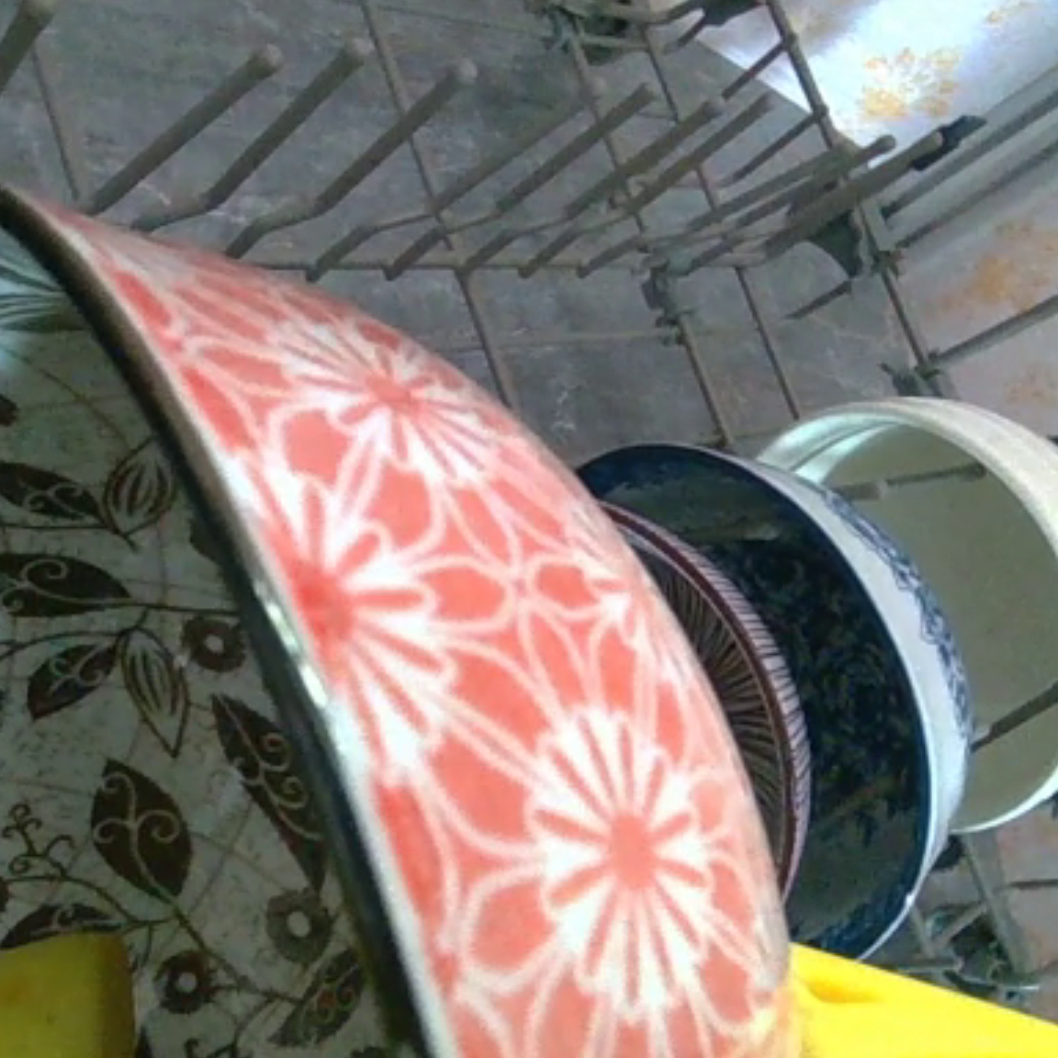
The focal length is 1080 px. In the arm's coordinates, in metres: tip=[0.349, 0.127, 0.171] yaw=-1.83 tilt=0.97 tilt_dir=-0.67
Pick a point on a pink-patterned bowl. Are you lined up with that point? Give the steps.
Pink-patterned bowl: at (486, 728)
Going straight down, the gripper lands at: (259, 998)
Error right in the picture ≈ -0.019 m (as if seen from straight overhead; perspective puts the point's pixel right of the landing spot)
Error up in the picture ≈ 0.012 m
Picture right, in the arm's axes = (cos(yaw), sin(yaw)) = (cos(-1.83), sin(-1.83)) = (-0.256, -0.967)
Picture up, in the arm's axes = (-sin(yaw), cos(yaw)) = (0.967, -0.256)
Move = error right × picture right + error up × picture up = -0.019 × (-0.256, -0.967) + 0.012 × (0.967, -0.256) = (0.016, 0.015) m
Target = tip + move = (0.349, 0.127) + (0.016, 0.015) = (0.365, 0.142) m
Distance to move = √(0.016² + 0.015²) = 0.022 m
Lined up (within 0.02 m)? 0.022 ≥ 0.02, so no
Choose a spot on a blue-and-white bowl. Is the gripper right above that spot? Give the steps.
Blue-and-white bowl: at (872, 703)
Going straight down, the gripper lands at: (259, 998)
Error right in the picture ≈ 0.135 m
Error up in the picture ≈ 0.057 m
Picture right, in the arm's axes = (cos(yaw), sin(yaw)) = (cos(-1.83), sin(-1.83)) = (-0.256, -0.967)
Picture up, in the arm's axes = (-sin(yaw), cos(yaw)) = (0.967, -0.256)
Move = error right × picture right + error up × picture up = 0.135 × (-0.256, -0.967) + 0.057 × (0.967, -0.256) = (0.021, -0.145) m
Target = tip + move = (0.349, 0.127) + (0.021, -0.145) = (0.370, -0.018) m
Distance to move = √(0.021² + (-0.145)²) = 0.147 m
Lined up (within 0.02 m)? 0.147 ≥ 0.02, so no
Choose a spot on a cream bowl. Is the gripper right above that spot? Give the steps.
Cream bowl: at (996, 593)
Going straight down, the gripper lands at: (259, 998)
Error right in the picture ≈ 0.223 m
Error up in the picture ≈ 0.107 m
Picture right, in the arm's axes = (cos(yaw), sin(yaw)) = (cos(-1.83), sin(-1.83)) = (-0.256, -0.967)
Picture up, in the arm's axes = (-sin(yaw), cos(yaw)) = (0.967, -0.256)
Move = error right × picture right + error up × picture up = 0.223 × (-0.256, -0.967) + 0.107 × (0.967, -0.256) = (0.046, -0.243) m
Target = tip + move = (0.349, 0.127) + (0.046, -0.243) = (0.395, -0.116) m
Distance to move = √(0.046² + (-0.243)²) = 0.247 m
Lined up (within 0.02 m)? 0.247 ≥ 0.02, so no
